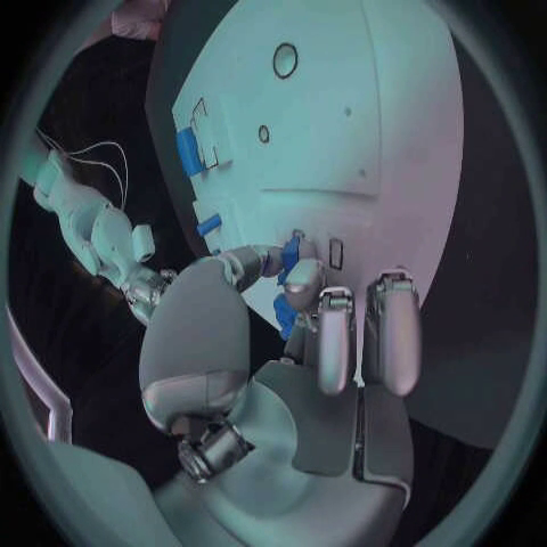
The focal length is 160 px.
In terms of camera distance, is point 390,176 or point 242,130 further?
point 242,130

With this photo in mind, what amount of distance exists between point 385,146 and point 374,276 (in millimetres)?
76

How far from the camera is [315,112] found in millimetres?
76

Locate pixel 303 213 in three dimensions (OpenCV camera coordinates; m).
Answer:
(0.024, -0.042, 0.129)

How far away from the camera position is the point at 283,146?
0.104 meters

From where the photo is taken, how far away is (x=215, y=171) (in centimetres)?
19.6

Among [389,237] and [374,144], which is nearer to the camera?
[374,144]

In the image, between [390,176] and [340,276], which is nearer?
[390,176]

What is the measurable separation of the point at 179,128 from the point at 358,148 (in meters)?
0.312

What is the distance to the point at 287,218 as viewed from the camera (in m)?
0.144

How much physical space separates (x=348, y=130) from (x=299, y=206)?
0.218 ft

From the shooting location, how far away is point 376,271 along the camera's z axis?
0.345 feet

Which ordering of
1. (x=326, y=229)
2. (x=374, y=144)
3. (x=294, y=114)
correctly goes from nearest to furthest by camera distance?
(x=374, y=144) < (x=294, y=114) < (x=326, y=229)

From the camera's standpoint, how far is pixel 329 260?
5.12 inches

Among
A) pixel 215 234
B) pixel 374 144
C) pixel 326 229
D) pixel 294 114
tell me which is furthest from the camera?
pixel 215 234

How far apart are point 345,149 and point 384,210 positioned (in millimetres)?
40

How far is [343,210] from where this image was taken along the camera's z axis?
103mm

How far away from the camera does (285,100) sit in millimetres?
84

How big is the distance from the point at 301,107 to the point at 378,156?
5.7cm

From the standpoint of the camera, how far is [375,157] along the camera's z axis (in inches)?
2.69

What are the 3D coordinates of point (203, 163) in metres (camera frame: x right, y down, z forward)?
(-0.108, -0.130, 0.191)

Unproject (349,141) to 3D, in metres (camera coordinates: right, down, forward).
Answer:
(0.044, -0.063, 0.073)

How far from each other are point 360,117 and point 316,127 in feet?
0.097
